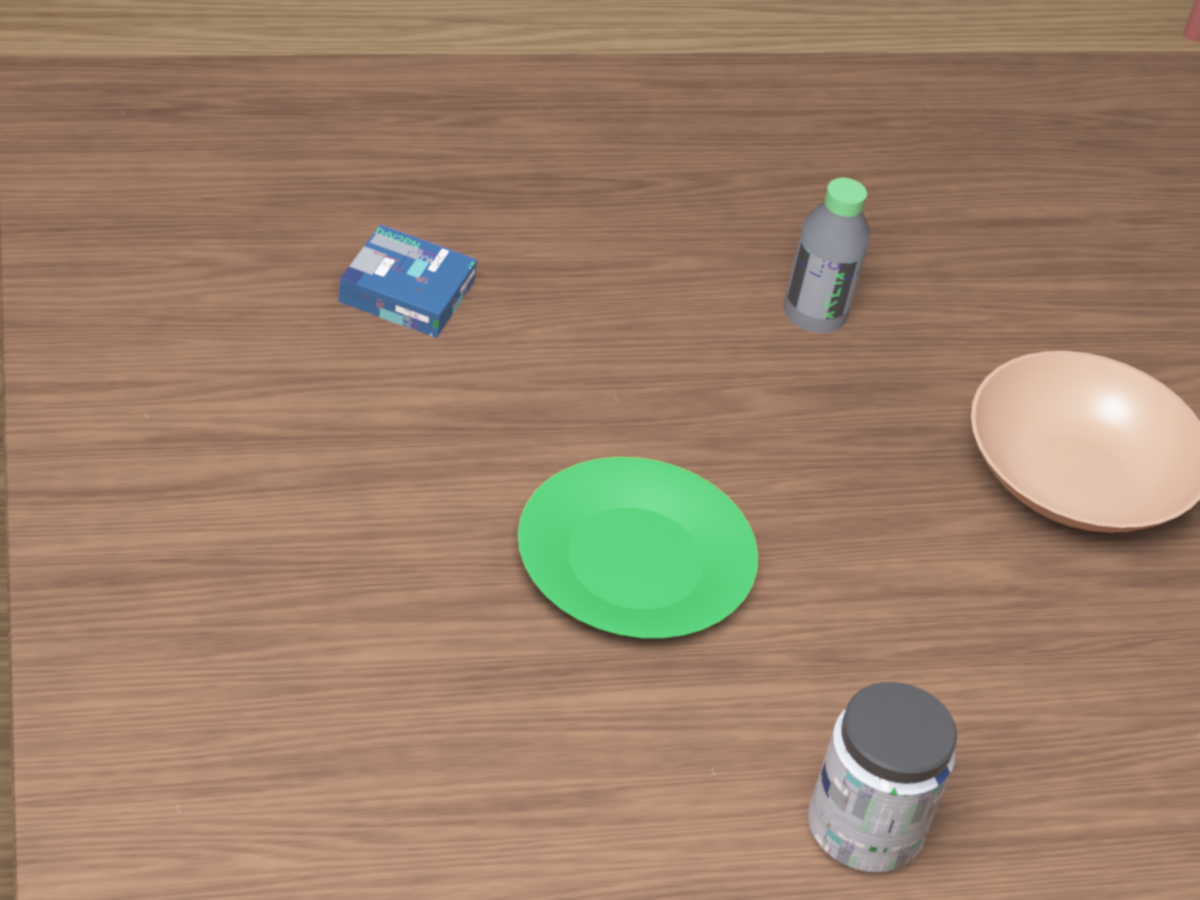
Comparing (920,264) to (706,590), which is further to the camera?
(920,264)

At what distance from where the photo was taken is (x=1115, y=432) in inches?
74.71

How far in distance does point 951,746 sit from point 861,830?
82mm

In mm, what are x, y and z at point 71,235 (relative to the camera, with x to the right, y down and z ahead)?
(-411, -167, 1909)

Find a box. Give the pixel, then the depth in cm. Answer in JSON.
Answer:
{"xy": [407, 281], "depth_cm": 188.5}

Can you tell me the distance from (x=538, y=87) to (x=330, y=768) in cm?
75.3

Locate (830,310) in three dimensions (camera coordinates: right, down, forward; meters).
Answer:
(0.181, -0.110, 1.929)

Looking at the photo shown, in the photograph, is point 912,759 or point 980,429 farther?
point 980,429

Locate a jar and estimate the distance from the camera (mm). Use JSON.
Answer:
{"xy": [883, 776], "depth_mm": 1516}

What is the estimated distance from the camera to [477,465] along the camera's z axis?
1794 millimetres

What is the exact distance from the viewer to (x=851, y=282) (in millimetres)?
1916

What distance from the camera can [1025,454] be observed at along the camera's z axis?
1873 millimetres

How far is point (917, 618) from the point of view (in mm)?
1746

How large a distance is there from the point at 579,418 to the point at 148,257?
36.3 cm

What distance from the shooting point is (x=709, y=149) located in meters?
2.090

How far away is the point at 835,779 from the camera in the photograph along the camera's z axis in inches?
60.88

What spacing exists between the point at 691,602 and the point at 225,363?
401 millimetres

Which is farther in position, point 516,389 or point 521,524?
point 516,389

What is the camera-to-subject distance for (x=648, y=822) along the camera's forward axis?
5.220ft
